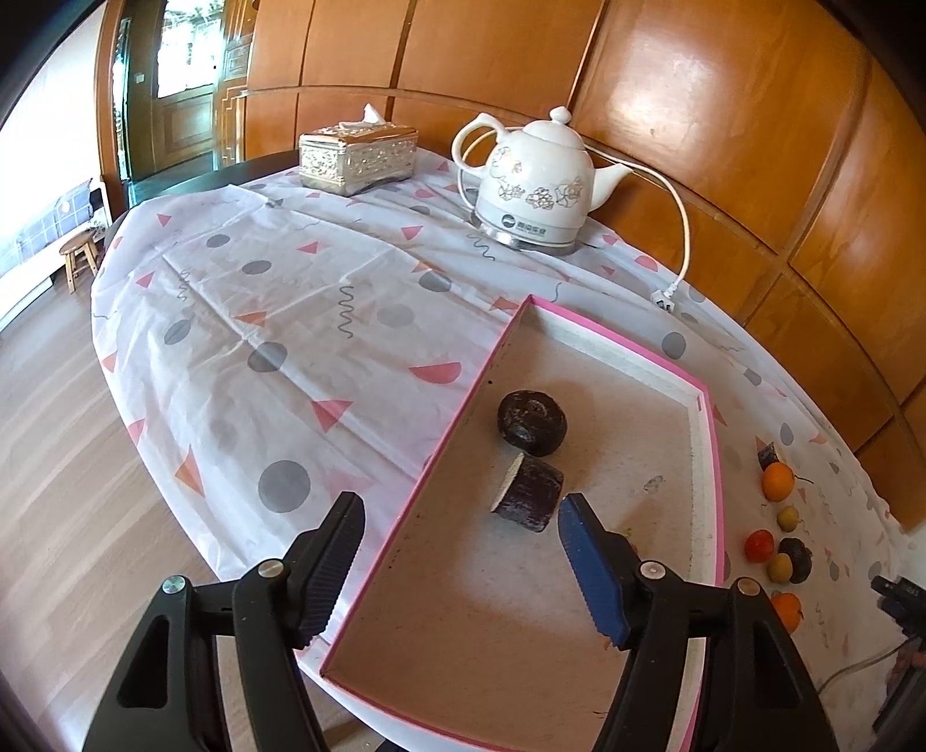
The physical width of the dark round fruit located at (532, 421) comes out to 0.045 m.
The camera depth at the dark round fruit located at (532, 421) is 0.209 m.
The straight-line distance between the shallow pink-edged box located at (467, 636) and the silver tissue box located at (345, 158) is 0.558 m.
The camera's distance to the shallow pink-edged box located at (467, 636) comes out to 0.146 m.
